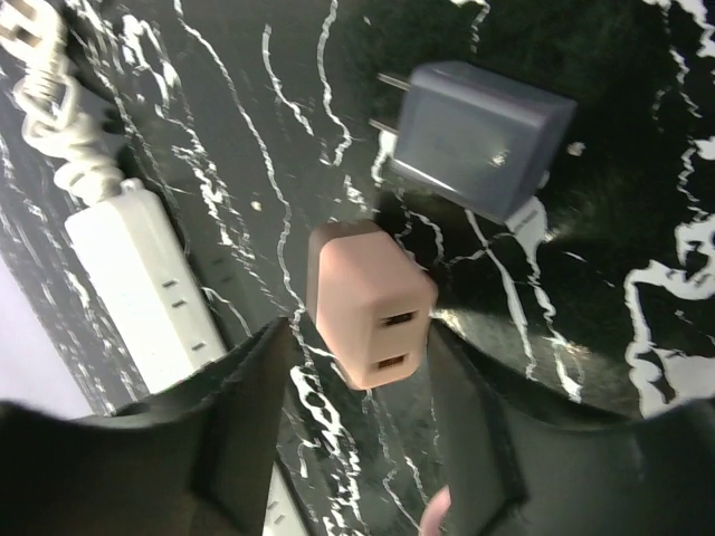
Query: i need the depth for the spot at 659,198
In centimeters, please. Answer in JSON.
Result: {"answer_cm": 10.5}
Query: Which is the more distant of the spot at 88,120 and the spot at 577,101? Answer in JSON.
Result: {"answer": "spot at 88,120"}
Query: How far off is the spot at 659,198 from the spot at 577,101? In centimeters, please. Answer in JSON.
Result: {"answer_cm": 3.1}
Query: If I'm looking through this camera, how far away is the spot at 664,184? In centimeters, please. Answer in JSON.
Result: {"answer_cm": 10.3}
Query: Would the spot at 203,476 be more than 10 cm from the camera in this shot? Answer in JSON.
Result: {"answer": false}
